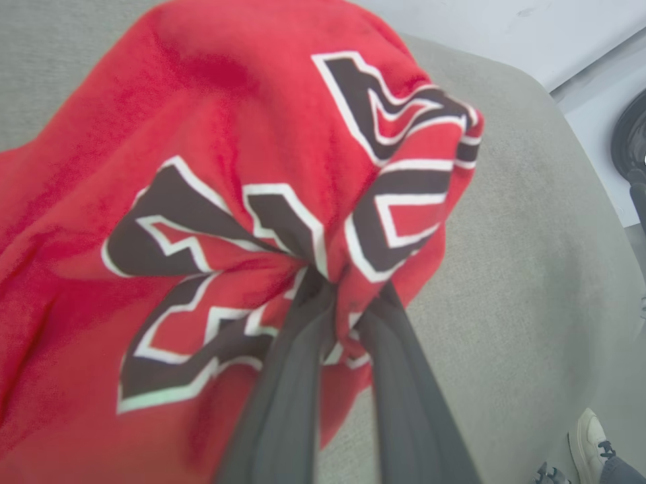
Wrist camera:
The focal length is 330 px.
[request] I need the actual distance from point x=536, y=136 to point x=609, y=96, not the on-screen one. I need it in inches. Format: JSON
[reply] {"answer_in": 25}
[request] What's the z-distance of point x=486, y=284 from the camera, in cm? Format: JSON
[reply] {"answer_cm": 29}
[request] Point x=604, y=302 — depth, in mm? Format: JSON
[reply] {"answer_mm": 382}
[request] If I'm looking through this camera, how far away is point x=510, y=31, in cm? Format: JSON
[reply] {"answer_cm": 62}
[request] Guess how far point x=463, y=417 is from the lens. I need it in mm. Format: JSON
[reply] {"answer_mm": 243}
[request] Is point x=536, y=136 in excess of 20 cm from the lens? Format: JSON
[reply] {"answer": true}
